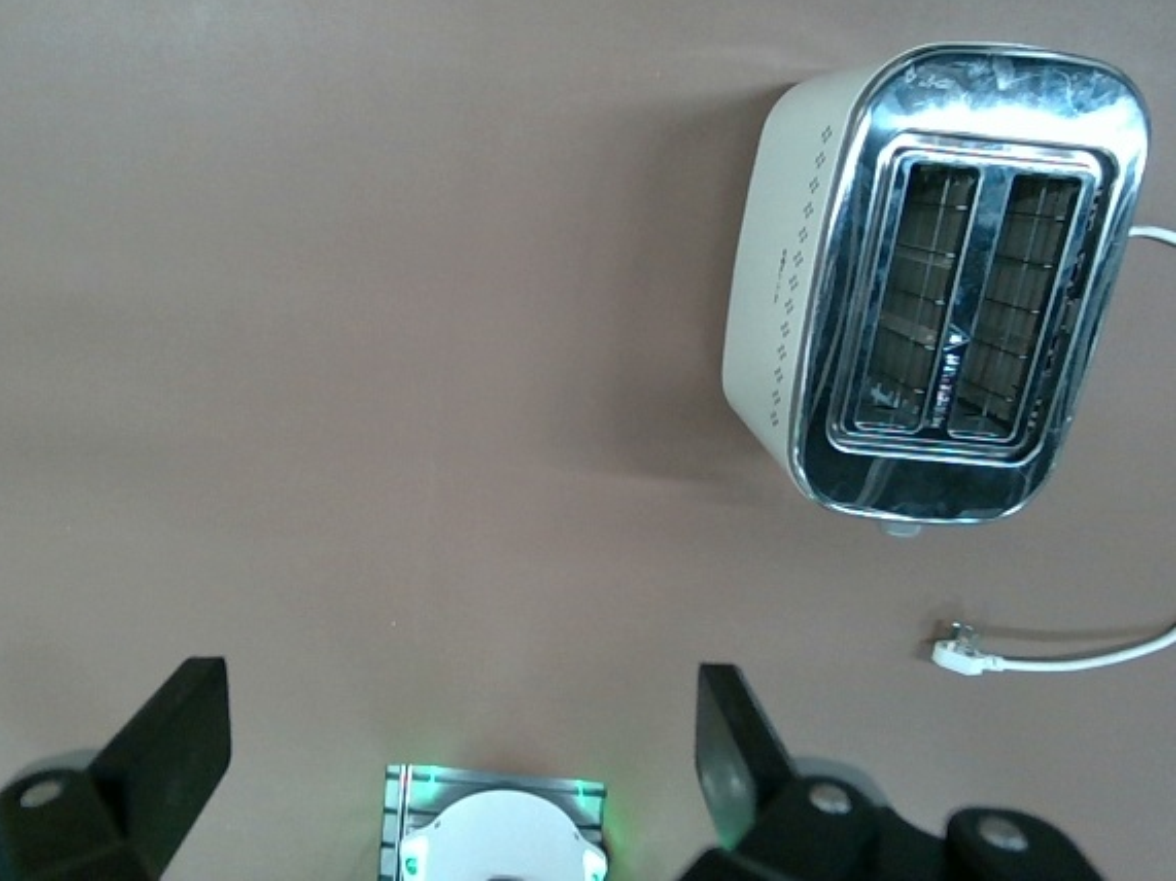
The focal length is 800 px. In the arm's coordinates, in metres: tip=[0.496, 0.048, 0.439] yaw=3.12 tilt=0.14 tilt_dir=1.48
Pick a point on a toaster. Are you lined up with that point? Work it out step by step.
Toaster: at (940, 202)
Where the gripper would land: (507, 320)
Offset right in the picture ≈ 0.233 m
Offset up in the picture ≈ 0.087 m
Picture right, in the arm's axes = (cos(yaw), sin(yaw)) = (cos(3.12), sin(3.12)) = (-1.000, 0.022)
Picture up, in the arm's axes = (-sin(yaw), cos(yaw)) = (-0.022, -1.000)
Move = offset right × picture right + offset up × picture up = 0.233 × (-1.000, 0.022) + 0.087 × (-0.022, -1.000) = (-0.235, -0.082) m
Target = tip + move = (0.496, 0.048) + (-0.235, -0.082) = (0.261, -0.034) m
Distance to move = √((-0.235)² + (-0.082)²) = 0.249 m
Lined up (within 0.02 m)? 0.249 ≥ 0.02, so no
